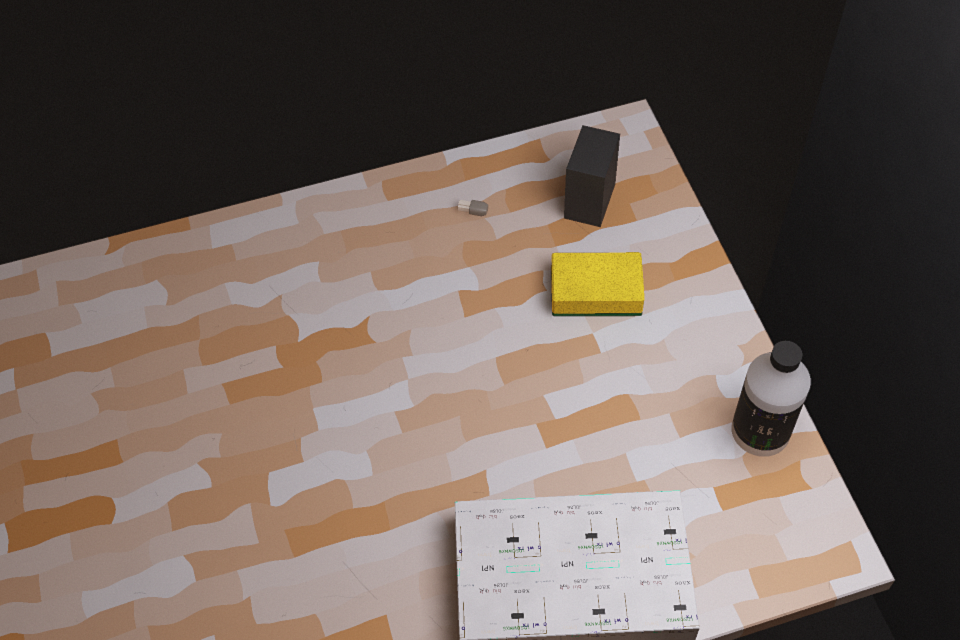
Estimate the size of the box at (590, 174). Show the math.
Real span ≈ 11.9 cm
Endpoints: (580, 222), (601, 129)
Apparent span = √((601 − 580)² + (222 − 129)²) = 95 px
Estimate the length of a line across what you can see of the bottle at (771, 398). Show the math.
Real span ≈ 6.4 cm
Endpoints: (742, 387), (801, 409)
Apparent span = √((801 − 742)² + (409 − 387)²) = 63 px
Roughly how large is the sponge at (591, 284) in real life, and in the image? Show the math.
Real span ≈ 10.8 cm
Endpoints: (551, 285), (643, 283)
Apparent span = √((643 − 551)² + (285 − 283)²) = 92 px
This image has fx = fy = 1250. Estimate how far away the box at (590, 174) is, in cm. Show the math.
Depth = focal length × real span ÷ apparent span = 1250 × 11.9 ÷ 95 = 156.6 cm
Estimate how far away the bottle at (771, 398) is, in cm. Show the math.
Depth = focal length × real span ÷ apparent span = 1250 × 6.4 ÷ 63 = 127.0 cm
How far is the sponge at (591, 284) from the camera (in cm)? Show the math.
Depth = focal length × real span ÷ apparent span = 1250 × 10.8 ÷ 92 = 146.7 cm
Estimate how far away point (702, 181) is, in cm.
259.9
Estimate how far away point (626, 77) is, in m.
2.762
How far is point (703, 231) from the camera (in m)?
1.550
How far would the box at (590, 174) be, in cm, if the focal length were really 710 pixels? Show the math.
Depth = focal length × real span ÷ apparent span = 710 × 11.9 ÷ 95 = 88.9 cm
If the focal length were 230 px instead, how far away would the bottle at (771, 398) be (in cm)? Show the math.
Depth = focal length × real span ÷ apparent span = 230 × 6.4 ÷ 63 = 23.4 cm
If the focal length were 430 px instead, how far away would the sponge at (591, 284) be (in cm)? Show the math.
Depth = focal length × real span ÷ apparent span = 430 × 10.8 ÷ 92 = 50.5 cm
